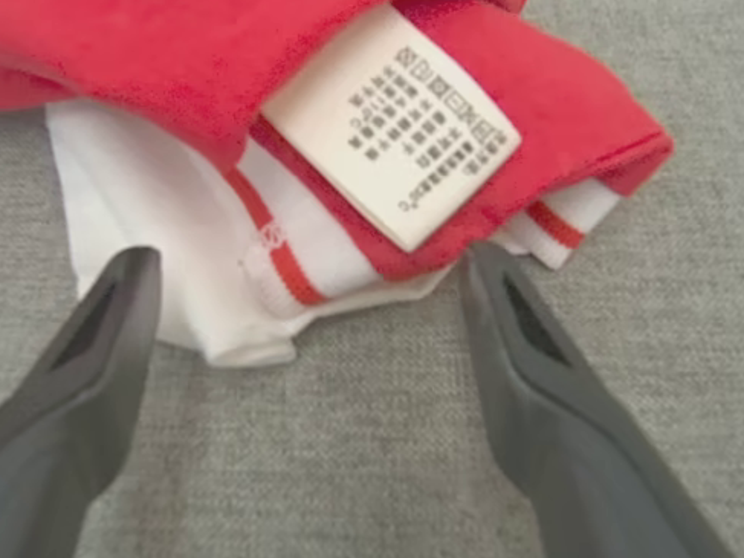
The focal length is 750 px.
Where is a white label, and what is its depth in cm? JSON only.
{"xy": [390, 127], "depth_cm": 11.0}
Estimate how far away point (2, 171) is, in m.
0.156
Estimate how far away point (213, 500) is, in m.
0.112
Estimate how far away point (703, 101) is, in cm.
15.7
